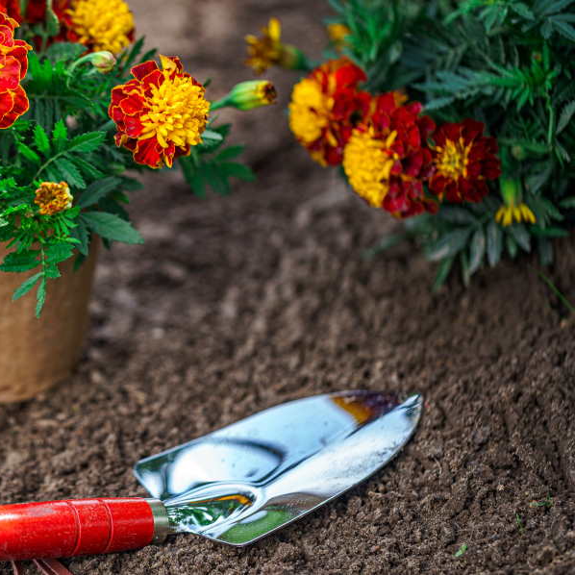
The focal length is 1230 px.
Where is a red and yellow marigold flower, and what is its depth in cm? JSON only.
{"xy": [391, 158], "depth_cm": 64.6}
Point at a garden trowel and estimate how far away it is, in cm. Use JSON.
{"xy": [194, 487], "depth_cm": 61.7}
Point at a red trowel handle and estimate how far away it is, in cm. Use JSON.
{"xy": [33, 531], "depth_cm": 54.9}
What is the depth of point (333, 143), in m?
0.683
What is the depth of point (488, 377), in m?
0.652
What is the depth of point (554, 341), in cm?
64.5
